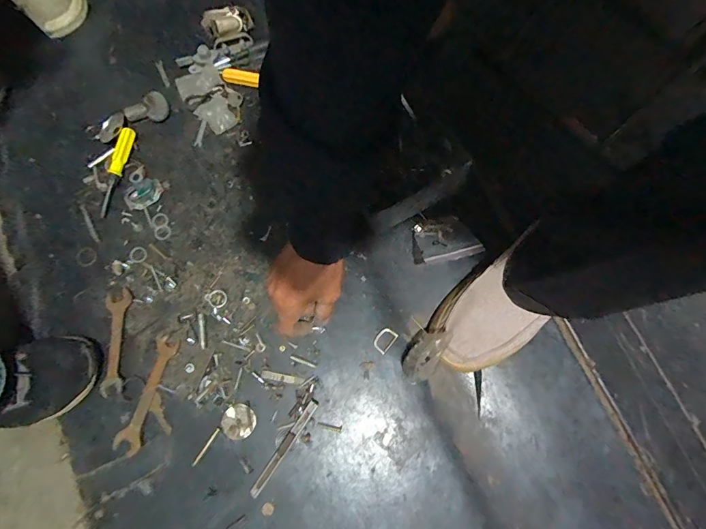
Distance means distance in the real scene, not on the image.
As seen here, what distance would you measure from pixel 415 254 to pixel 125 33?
562 mm

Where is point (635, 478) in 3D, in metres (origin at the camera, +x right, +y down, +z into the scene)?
(0.310, 0.235, 0.439)

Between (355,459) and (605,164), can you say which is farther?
(605,164)

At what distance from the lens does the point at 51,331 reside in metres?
0.492

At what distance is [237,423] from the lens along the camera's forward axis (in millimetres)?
467

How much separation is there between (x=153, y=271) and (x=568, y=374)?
0.529 meters

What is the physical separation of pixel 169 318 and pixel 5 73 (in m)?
0.433

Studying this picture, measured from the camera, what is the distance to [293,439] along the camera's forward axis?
0.458 meters

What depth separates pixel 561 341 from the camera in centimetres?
48.1

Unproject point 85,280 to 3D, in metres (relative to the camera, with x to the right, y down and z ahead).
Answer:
(-0.346, 0.021, 0.518)

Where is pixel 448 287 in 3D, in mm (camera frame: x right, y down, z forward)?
(122, 29, 513)

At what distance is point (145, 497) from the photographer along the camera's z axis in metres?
0.445

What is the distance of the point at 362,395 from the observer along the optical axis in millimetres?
478

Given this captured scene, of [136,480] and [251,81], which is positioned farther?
[251,81]

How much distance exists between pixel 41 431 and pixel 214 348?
0.696 feet

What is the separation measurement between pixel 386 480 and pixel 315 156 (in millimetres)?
426

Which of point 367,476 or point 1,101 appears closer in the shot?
point 367,476

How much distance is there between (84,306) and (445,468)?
48.3 cm

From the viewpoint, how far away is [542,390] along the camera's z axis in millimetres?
475

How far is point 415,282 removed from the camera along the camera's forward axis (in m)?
0.520

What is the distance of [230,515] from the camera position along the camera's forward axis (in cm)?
44.0
